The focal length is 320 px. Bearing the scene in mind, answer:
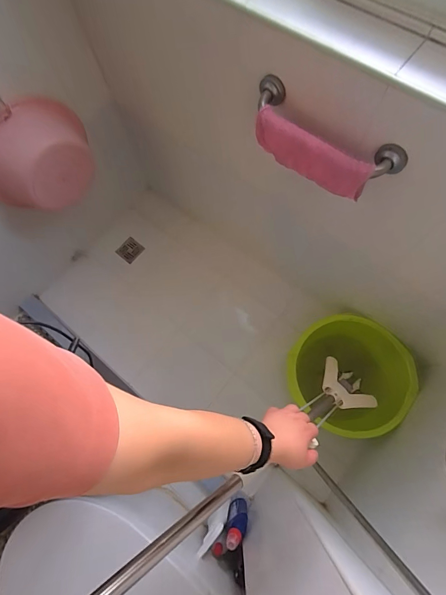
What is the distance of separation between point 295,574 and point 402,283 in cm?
87.4

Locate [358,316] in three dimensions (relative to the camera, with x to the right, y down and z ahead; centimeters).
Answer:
(51.2, 7.0, 122.1)

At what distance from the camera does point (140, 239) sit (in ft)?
5.378

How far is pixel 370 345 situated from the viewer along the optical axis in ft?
3.848

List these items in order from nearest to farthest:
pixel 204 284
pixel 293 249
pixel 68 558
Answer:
pixel 68 558, pixel 293 249, pixel 204 284

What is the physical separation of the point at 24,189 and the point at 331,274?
3.800ft

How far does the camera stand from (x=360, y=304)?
1.221 metres

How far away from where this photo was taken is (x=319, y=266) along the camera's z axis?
131.2cm

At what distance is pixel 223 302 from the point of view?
1513 millimetres

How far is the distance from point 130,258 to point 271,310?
745 millimetres

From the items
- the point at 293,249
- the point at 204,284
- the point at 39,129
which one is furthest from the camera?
the point at 204,284

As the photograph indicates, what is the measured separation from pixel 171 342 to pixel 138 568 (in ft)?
3.674

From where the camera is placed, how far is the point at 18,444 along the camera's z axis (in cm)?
15.7

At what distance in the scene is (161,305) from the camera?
5.053 feet

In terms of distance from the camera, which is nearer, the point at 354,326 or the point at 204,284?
the point at 354,326

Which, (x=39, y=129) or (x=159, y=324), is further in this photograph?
(x=159, y=324)

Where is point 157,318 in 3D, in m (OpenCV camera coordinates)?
(-0.307, 0.099, 1.523)

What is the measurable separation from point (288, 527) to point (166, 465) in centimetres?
85.2

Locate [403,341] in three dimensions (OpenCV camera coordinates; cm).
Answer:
(66.7, 16.2, 119.3)

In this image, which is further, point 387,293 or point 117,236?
point 117,236

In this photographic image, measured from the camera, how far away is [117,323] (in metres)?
1.457

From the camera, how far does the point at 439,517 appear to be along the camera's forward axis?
64.3cm

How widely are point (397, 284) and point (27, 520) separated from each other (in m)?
1.261
